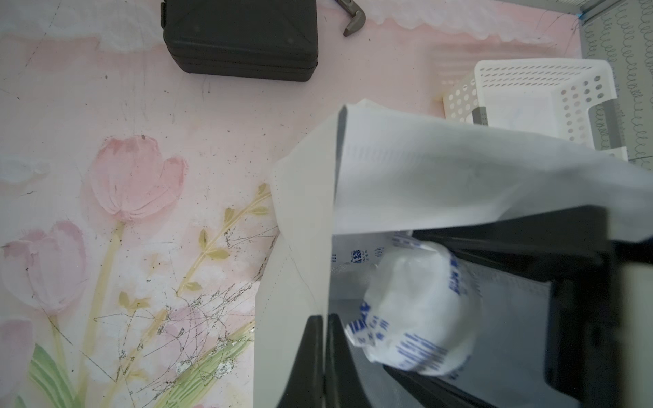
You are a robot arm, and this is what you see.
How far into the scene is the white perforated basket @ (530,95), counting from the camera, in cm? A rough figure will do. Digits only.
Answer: 47
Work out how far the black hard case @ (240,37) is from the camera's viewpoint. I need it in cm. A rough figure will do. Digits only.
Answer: 28
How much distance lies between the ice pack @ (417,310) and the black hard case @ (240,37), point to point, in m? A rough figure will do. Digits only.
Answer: 0.33
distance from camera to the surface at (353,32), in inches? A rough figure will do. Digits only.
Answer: 15
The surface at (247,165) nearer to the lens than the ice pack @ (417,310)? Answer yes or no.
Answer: no
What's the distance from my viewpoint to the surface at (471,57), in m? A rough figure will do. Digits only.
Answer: 0.44
